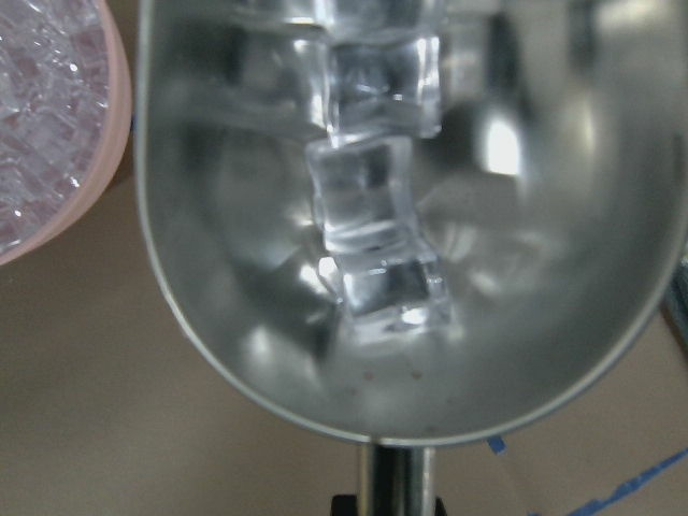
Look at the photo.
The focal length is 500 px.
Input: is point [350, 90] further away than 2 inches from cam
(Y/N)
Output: Y
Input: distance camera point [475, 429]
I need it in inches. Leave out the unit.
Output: 4.1
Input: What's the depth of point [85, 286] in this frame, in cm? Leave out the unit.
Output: 32.9
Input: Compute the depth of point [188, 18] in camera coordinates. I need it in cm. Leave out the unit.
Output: 12.3
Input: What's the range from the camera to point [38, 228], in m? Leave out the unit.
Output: 0.265
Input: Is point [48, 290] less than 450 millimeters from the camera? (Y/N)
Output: Y
